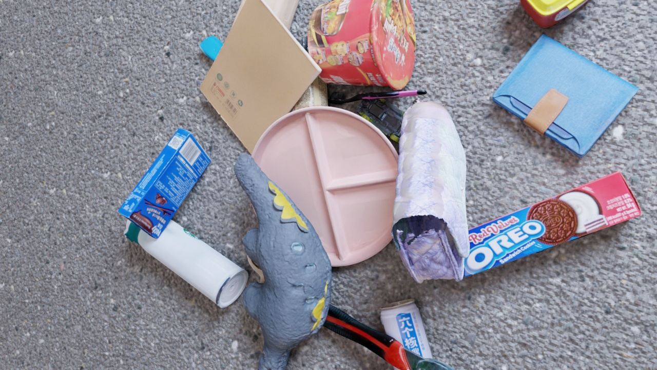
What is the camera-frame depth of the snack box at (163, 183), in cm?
73.0
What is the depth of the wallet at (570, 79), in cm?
57.9
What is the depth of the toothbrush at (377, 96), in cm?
63.8
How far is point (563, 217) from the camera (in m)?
0.541
